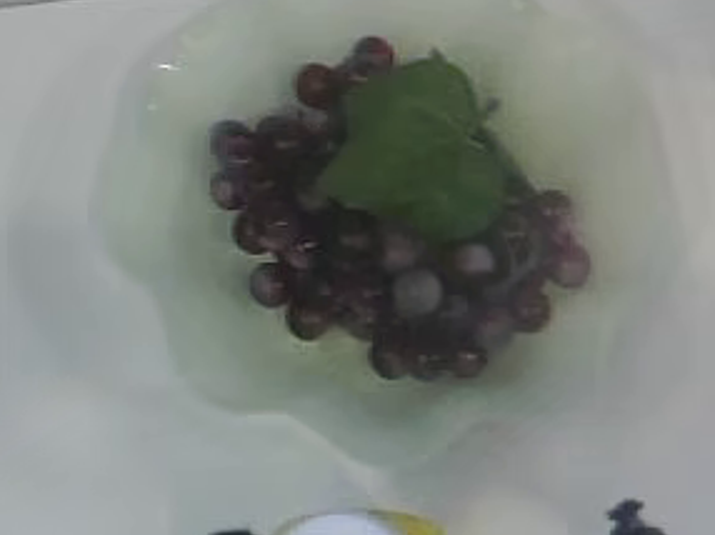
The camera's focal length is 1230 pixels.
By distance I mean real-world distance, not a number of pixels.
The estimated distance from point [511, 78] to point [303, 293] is 0.128 m.
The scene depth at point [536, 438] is 0.511 m.
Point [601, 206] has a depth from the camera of 0.514 m.
